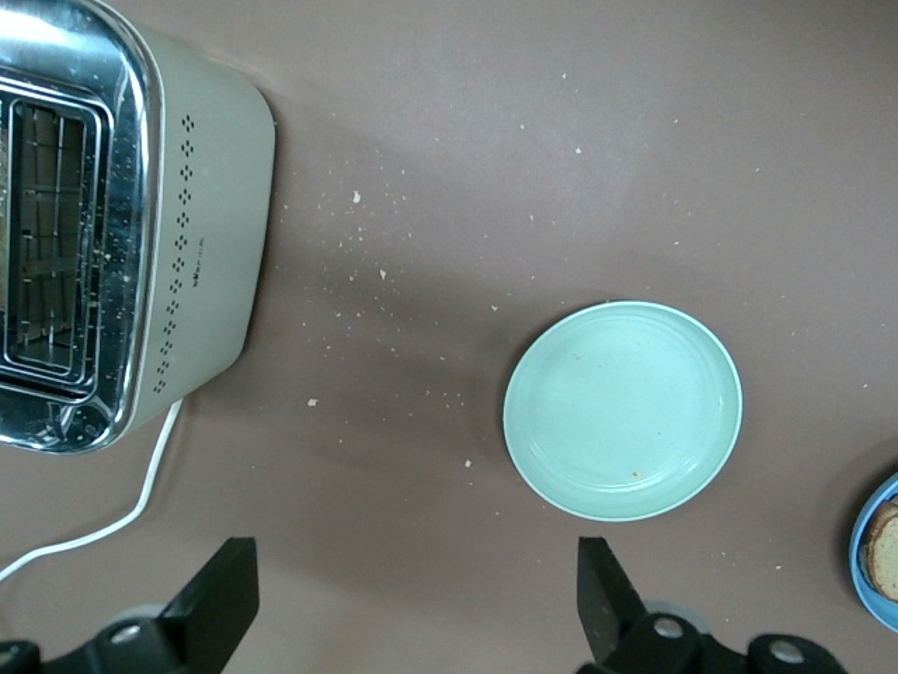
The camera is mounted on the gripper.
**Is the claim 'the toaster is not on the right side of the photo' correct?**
Yes.

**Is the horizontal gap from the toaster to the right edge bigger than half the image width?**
Yes.

